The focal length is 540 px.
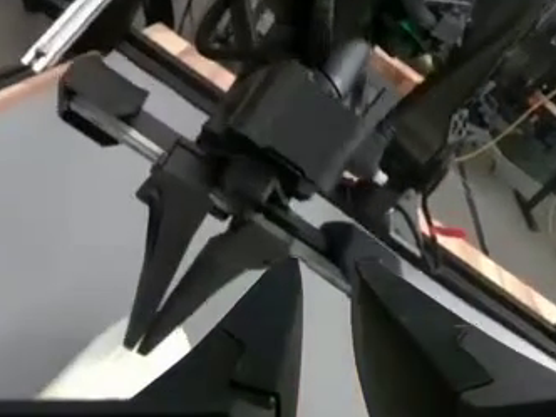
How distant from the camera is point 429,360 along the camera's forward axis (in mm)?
65

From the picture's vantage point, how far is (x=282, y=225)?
0.259 m

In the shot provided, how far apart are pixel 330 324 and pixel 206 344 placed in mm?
419

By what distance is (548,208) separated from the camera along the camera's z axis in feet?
14.648

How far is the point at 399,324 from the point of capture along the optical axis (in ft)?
0.246

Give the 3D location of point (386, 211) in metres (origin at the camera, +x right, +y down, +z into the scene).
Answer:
(0.127, 0.003, 0.642)

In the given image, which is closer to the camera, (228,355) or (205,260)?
(228,355)

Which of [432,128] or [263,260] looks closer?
[263,260]

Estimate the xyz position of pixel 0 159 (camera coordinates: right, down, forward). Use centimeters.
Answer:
(-20.0, -3.5, 39.3)

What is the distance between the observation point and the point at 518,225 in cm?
401.8

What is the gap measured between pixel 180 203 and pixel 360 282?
155 mm

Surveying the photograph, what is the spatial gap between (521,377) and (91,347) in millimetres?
245

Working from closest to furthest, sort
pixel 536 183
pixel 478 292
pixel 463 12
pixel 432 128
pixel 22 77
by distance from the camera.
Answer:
pixel 463 12, pixel 22 77, pixel 432 128, pixel 478 292, pixel 536 183

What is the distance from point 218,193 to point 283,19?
0.085 metres

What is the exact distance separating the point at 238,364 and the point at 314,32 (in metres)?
0.204

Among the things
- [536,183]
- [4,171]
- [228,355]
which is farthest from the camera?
[536,183]

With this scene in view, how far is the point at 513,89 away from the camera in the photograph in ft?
12.791

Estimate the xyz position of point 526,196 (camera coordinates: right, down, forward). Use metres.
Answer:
(2.043, -0.098, 4.433)

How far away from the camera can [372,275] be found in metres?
0.095

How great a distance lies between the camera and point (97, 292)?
1.174 ft

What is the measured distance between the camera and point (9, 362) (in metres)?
0.291

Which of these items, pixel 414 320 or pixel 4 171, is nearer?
pixel 414 320

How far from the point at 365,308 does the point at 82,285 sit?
303 mm
